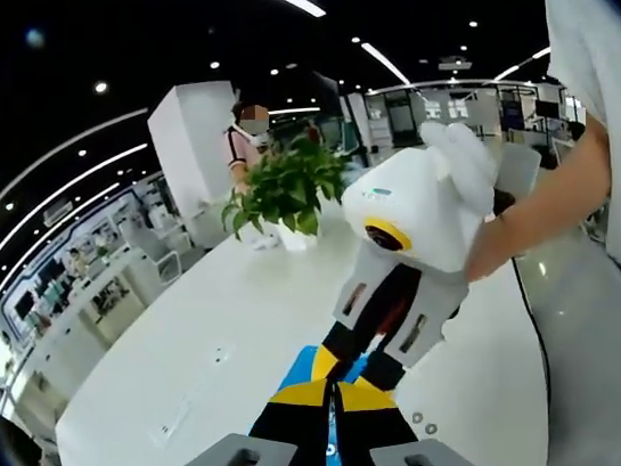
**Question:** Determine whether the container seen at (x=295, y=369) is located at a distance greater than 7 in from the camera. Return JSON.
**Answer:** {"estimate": true}

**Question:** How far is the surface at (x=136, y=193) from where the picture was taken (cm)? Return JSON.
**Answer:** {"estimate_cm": 391.5}

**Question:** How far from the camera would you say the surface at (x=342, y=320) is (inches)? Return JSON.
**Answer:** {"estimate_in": 6.7}

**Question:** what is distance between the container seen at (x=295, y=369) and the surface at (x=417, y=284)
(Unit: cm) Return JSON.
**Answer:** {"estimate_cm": 25.5}

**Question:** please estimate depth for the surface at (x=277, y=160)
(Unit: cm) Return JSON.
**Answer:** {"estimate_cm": 69.5}

